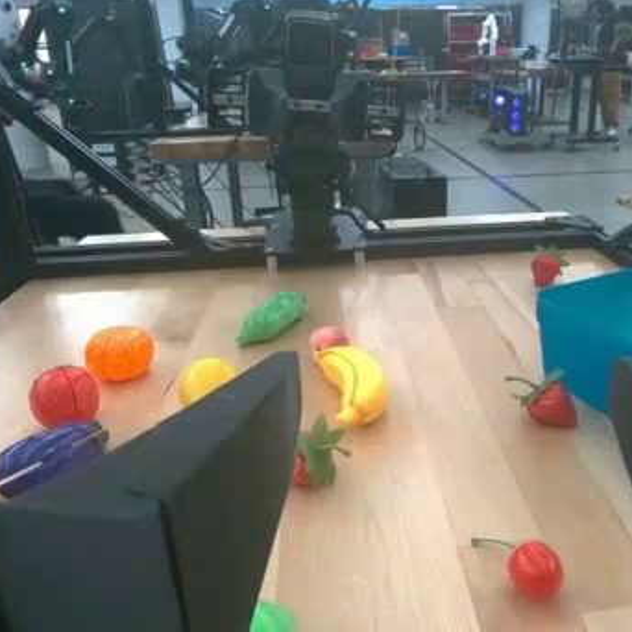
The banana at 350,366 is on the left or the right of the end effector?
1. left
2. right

1

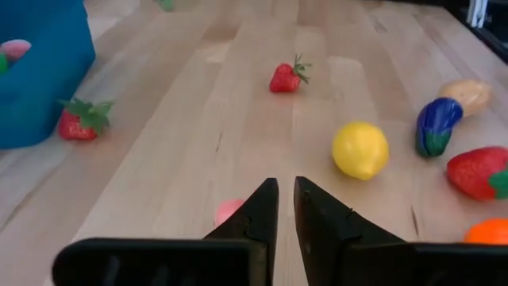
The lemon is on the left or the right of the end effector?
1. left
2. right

2

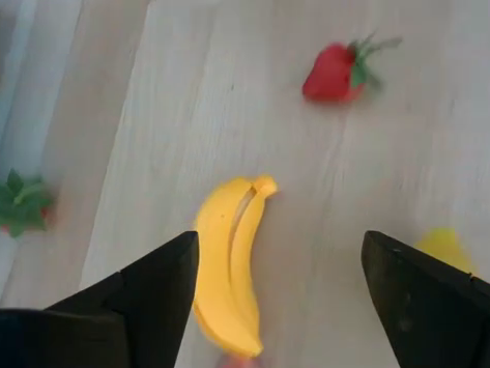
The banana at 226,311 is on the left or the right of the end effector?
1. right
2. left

2

